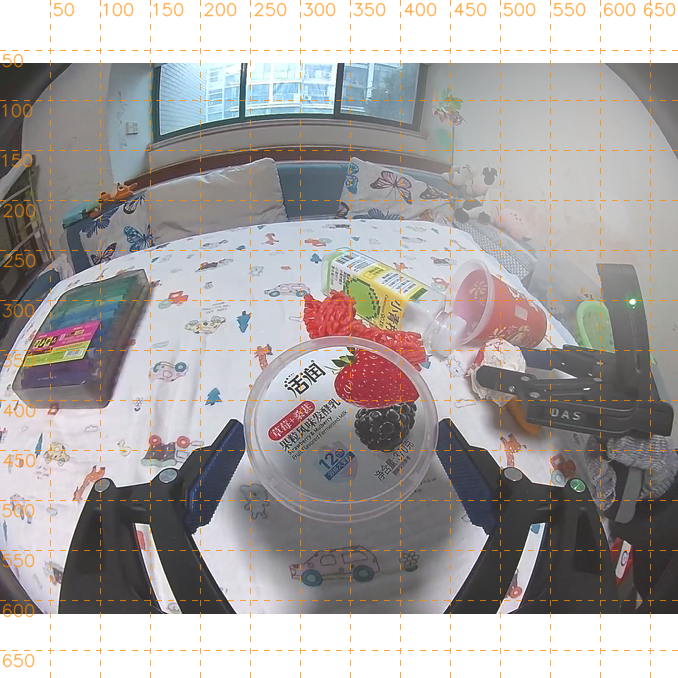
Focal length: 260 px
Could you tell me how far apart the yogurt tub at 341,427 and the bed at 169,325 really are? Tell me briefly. Approximately 26.0 cm.
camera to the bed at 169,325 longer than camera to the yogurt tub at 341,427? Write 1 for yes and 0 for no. 1
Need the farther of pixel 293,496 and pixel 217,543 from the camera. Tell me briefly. Farther: pixel 217,543
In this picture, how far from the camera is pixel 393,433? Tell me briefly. The depth is 10.7 cm.
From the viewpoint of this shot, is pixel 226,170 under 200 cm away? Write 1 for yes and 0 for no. 1
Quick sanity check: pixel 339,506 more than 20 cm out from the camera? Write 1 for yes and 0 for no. 0
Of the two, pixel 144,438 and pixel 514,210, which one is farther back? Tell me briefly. That would be pixel 514,210.
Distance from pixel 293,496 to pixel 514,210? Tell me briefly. roughly 146.8 cm
